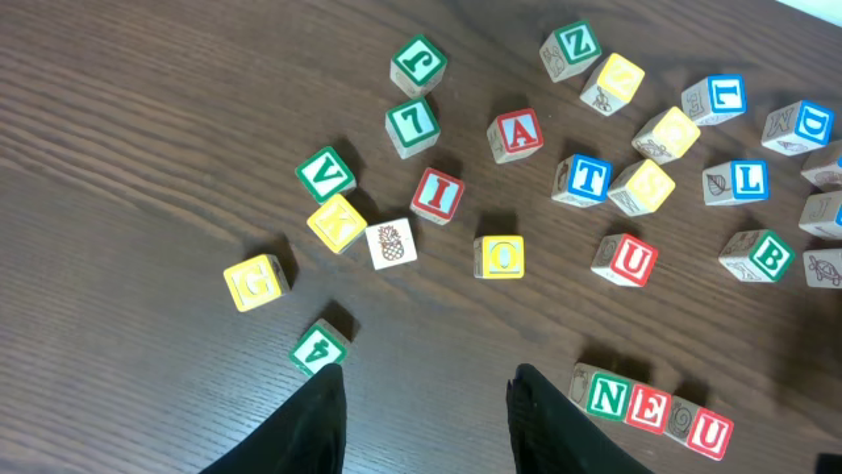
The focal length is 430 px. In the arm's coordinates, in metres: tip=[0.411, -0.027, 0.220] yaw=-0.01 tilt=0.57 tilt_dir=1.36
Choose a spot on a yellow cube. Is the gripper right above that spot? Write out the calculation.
Yellow cube: pixel (497, 249)
Going straight down, the gripper lands at: (383, 313)
Offset right in the picture ≈ 0.079 m
Offset up in the picture ≈ 0.047 m
Picture right, in the arm's axes = (cos(yaw), sin(yaw)) = (cos(-0.01), sin(-0.01)) = (1.000, -0.010)
Picture up, in the arm's axes = (-sin(yaw), cos(yaw)) = (0.010, 1.000)
Move = offset right × picture right + offset up × picture up = 0.079 × (1.000, -0.010) + 0.047 × (0.010, 1.000) = (0.079, 0.046) m
Goal = tip + move = (0.411, -0.027) + (0.079, 0.046) = (0.490, 0.019) m
Distance to move = √(0.079² + 0.046²) = 0.091 m
Lined up (within 0.02 m)? 0.091 ≥ 0.02, so no
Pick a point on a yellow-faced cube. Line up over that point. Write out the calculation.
Yellow-faced cube: pixel (337, 223)
Going straight down, the gripper lands at: (383, 313)
Offset right in the picture ≈ -0.033 m
Offset up in the picture ≈ 0.063 m
Picture right, in the arm's axes = (cos(yaw), sin(yaw)) = (cos(-0.01), sin(-0.01)) = (1.000, -0.010)
Picture up, in the arm's axes = (-sin(yaw), cos(yaw)) = (0.010, 1.000)
Move = offset right × picture right + offset up × picture up = -0.033 × (1.000, -0.010) + 0.063 × (0.010, 1.000) = (-0.032, 0.063) m
Goal = tip + move = (0.411, -0.027) + (-0.032, 0.063) = (0.379, 0.036) m
Distance to move = √((-0.032)² + 0.063²) = 0.071 m
Already lined up (within 0.02 m)? 0.071 ≥ 0.02, so no
